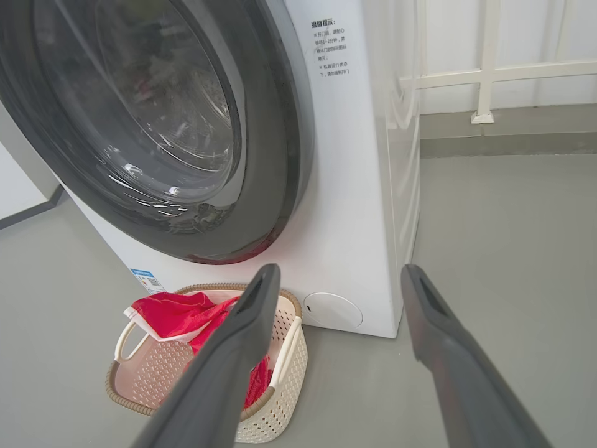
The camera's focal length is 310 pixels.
The camera depth at the kerb at (555, 133) is 32 inches.
The depth of the point at (564, 292) is 19 inches.
In the real scene, the white railing at (555, 69) and the point at (145, 299) are separated by 47 inches, point to point.
By my estimate, the point at (145, 299) is 20 inches from the camera.
The white railing at (555, 69) sits 31 inches from the camera.
Depth comparison of the point at (96, 298) and the point at (490, 235): the farther is the point at (96, 298).
